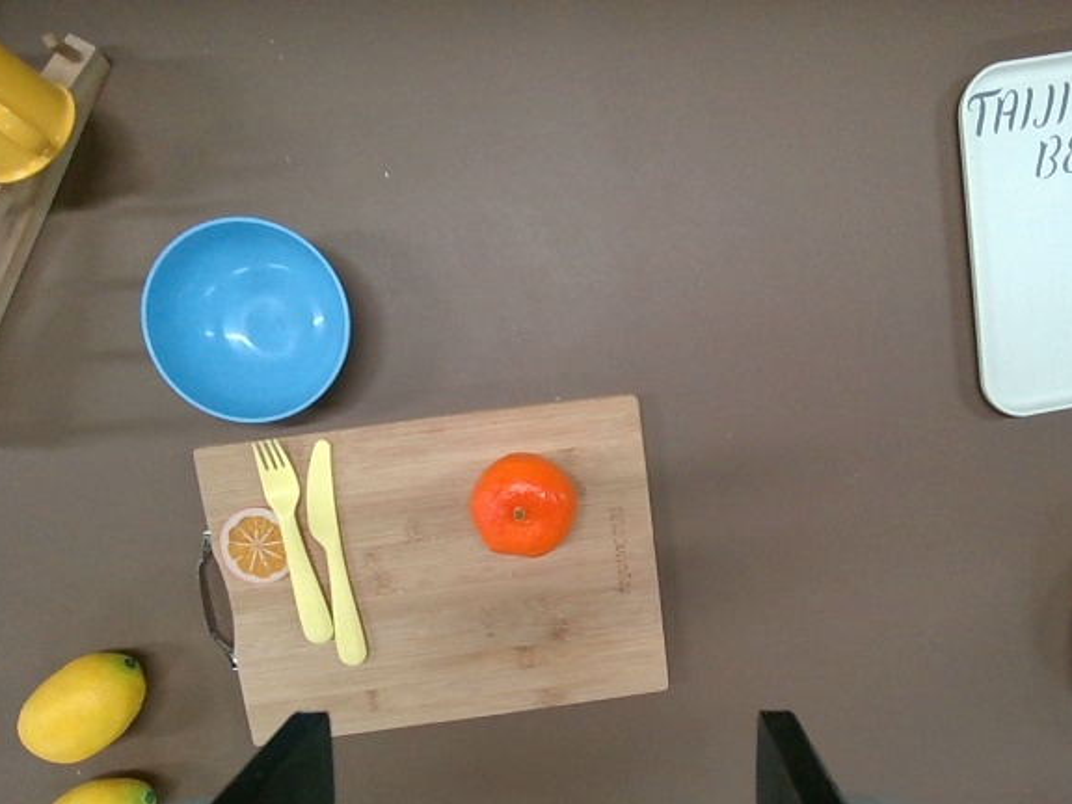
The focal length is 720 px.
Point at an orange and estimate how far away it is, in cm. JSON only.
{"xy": [522, 501], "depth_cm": 48.7}
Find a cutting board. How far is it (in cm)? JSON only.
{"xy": [477, 631], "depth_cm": 55.8}
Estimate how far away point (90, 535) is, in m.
0.544
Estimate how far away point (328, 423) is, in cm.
54.3
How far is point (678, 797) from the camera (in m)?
0.604
